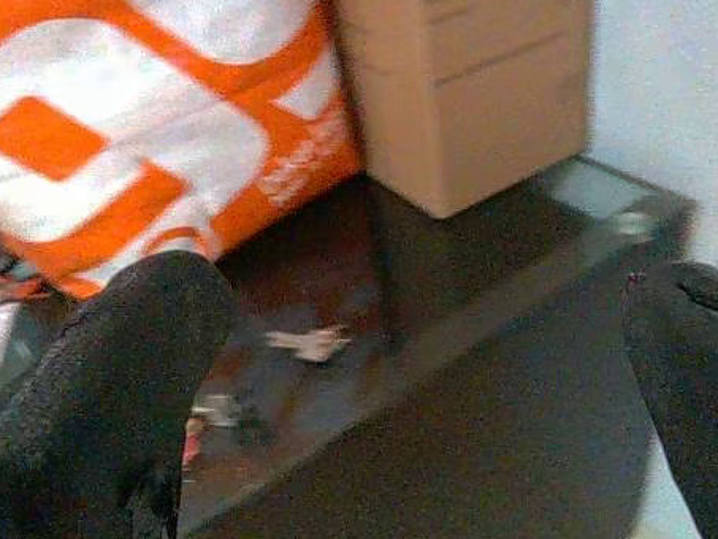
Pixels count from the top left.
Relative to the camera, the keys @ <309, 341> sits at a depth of 46.1 centimeters.
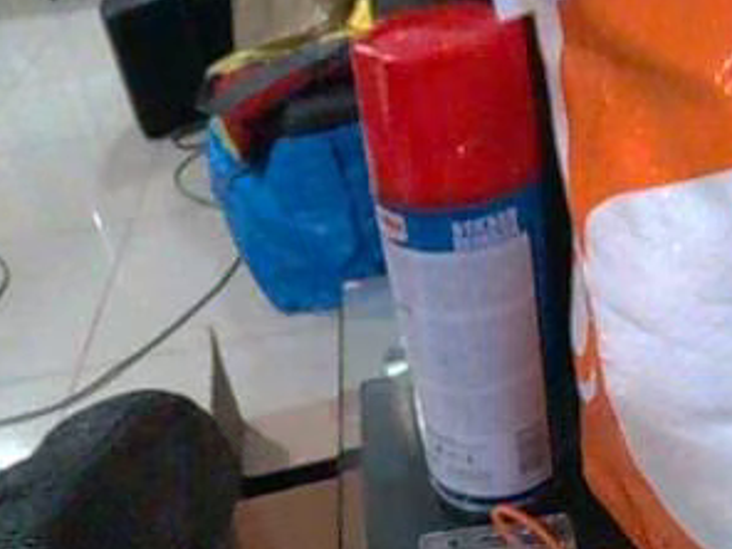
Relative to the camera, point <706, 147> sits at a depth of 22.0 centimeters.
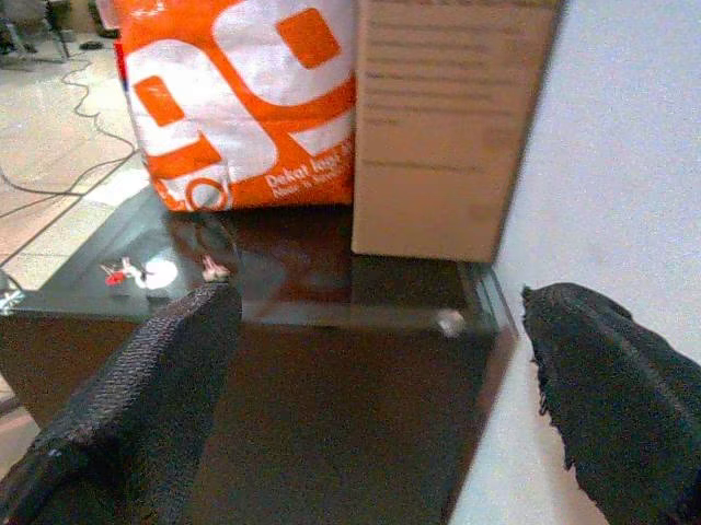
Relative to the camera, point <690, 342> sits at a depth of 22.7 centimeters.
